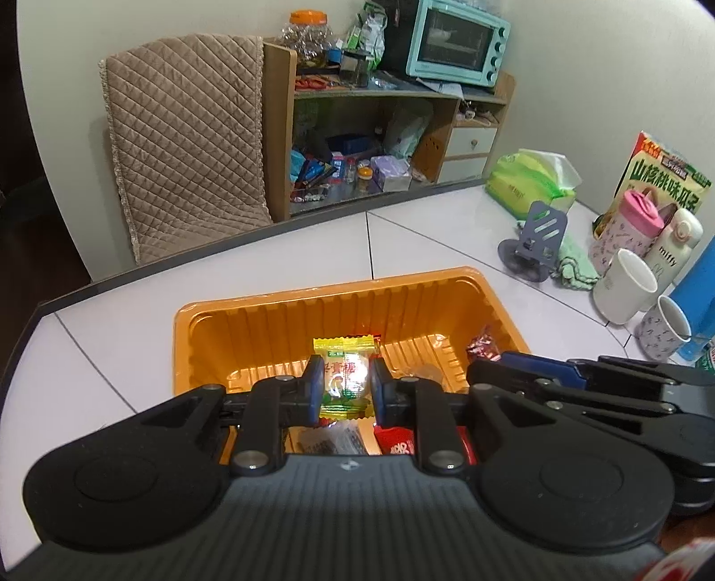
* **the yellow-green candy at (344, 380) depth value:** 0.150 m
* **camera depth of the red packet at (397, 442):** 0.232 m
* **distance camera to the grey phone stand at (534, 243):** 0.389 m
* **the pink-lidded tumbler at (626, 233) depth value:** 0.388 m
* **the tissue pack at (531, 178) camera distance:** 0.476 m
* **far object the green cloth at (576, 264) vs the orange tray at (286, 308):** the green cloth
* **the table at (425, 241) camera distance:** 0.440 m
